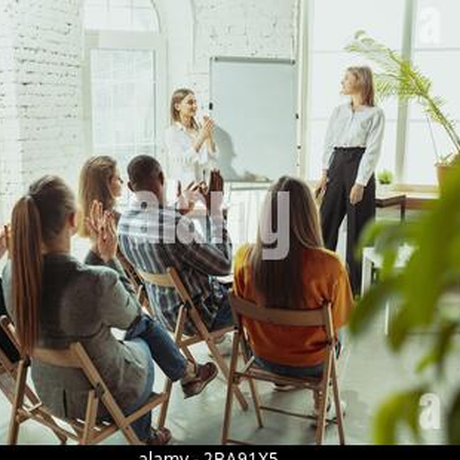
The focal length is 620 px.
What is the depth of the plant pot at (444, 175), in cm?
456.6
